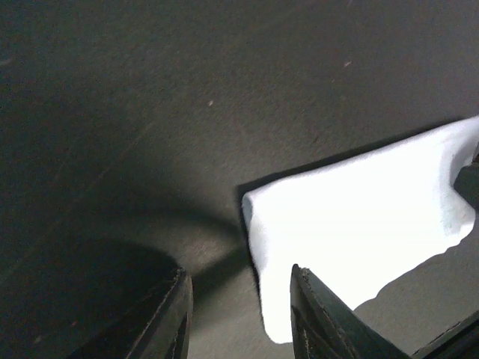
- hmm, the cloth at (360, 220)... left of my hand or right?
- Right.
- How far forward, along the gripper's axis, is the cloth from the tips of the jaws?
- About 4.0 centimeters.
